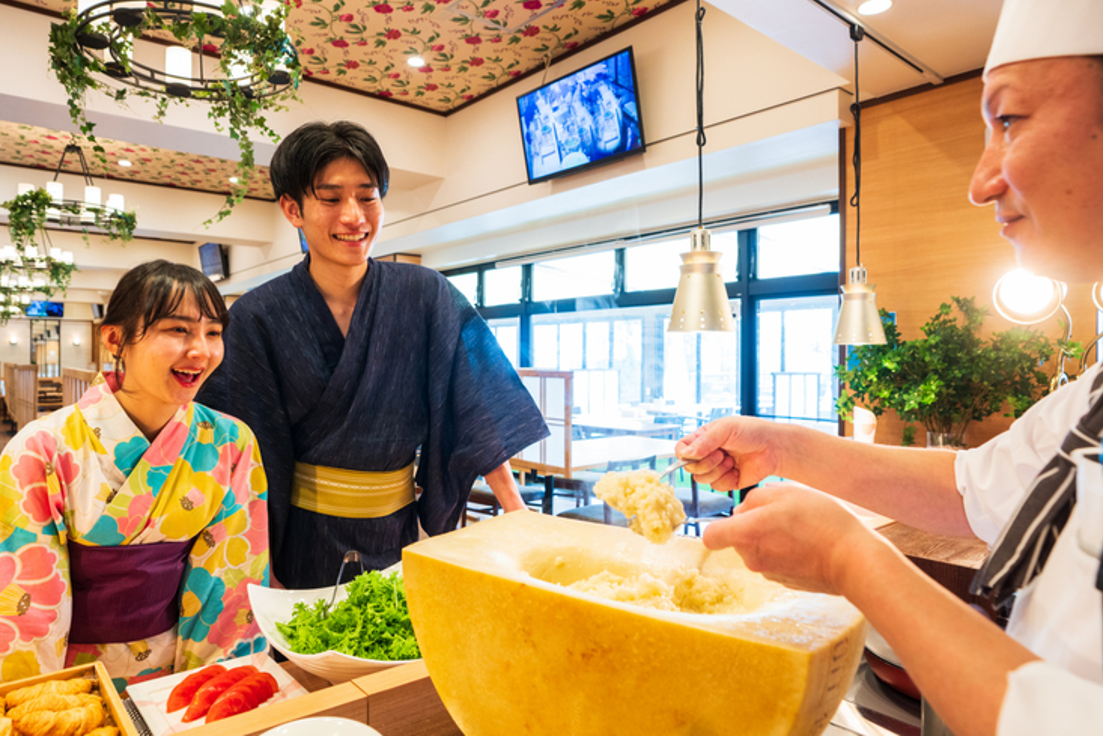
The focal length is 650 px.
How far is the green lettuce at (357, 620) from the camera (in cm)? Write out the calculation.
Edges: (277, 622), (412, 623)
Physical size ≈ 20.9 cm
Apparent size = sqrt((412 - 277)^2 + (623 - 622)^2) = 135 px
Distance = focal length * physical size / apparent size = 650 * 20.9 / 135 = 100.6 cm
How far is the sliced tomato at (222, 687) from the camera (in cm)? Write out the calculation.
Edges: (182, 721), (252, 665)
Physical size ≈ 11.6 cm
Apparent size = sqrt((252 - 182)^2 + (721 - 665)^2) = 90 px
Distance = focal length * physical size / apparent size = 650 * 11.6 / 90 = 83.8 cm
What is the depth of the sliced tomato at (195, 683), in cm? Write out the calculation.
Edges: (168, 712), (221, 664)
Physical size ≈ 9.7 cm
Apparent size = sqrt((221 - 168)^2 + (712 - 664)^2) = 72 px
Distance = focal length * physical size / apparent size = 650 * 9.7 / 72 = 87.6 cm
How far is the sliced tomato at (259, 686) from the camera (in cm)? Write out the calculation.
Edges: (234, 684), (278, 690)
Physical size ≈ 5.9 cm
Apparent size = sqrt((278 - 234)^2 + (690 - 684)^2) = 44 px
Distance = focal length * physical size / apparent size = 650 * 5.9 / 44 = 87.2 cm
